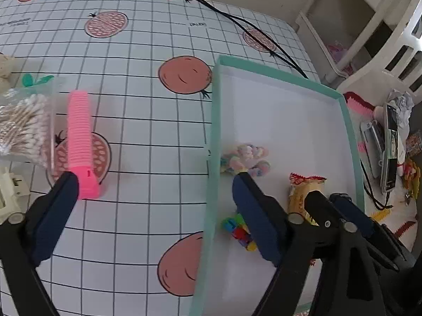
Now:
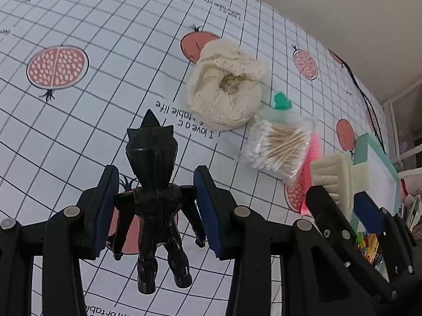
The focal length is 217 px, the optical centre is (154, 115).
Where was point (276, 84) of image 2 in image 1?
[47, 64]
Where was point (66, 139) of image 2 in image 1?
out of view
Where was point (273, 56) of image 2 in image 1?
[53, 39]
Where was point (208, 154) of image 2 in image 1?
out of view
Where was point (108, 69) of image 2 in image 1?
out of view
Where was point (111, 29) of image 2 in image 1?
out of view
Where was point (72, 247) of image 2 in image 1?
on the gripper
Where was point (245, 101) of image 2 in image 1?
out of view
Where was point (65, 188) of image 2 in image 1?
out of view
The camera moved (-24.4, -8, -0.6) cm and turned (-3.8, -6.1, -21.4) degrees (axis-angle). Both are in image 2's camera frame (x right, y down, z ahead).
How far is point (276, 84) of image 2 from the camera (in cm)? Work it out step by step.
Match in image 1: (47, 64)
Lens distortion: too large to triangulate
Estimated depth ≈ 26.4 cm
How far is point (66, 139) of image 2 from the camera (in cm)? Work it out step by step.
Match in image 1: out of view, so can't triangulate
Estimated depth ≈ 18.8 cm
